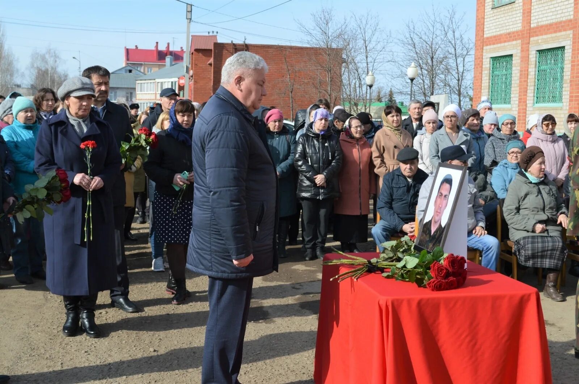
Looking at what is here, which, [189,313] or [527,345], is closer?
[527,345]

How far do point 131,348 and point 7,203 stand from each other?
2299 mm

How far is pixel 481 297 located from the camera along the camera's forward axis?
10.9 feet

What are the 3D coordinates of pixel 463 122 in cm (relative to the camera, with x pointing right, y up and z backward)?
(293, 117, -1011)

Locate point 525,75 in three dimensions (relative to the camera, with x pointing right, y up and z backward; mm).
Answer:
(7199, 3569, -18359)

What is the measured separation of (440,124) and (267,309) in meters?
5.56

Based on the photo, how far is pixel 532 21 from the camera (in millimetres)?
18078

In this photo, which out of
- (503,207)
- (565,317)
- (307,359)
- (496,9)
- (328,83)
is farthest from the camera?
(328,83)

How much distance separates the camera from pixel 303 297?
6.46 m

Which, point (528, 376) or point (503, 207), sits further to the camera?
point (503, 207)

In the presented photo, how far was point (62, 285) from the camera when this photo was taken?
16.3 feet

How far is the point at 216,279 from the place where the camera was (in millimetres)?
3695

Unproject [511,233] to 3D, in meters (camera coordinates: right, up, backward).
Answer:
(2.54, -0.47, -6.86)

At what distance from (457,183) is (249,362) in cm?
213

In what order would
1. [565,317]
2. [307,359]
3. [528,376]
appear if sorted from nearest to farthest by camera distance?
[528,376]
[307,359]
[565,317]

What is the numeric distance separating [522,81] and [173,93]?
1313 cm

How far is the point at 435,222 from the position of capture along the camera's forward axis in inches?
154

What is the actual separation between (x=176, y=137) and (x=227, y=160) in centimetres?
277

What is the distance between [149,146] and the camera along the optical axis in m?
5.87

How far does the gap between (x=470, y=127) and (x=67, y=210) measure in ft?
21.7

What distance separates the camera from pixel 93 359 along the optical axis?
4.67 metres

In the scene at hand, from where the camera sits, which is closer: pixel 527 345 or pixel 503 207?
pixel 527 345

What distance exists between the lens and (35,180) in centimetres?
693
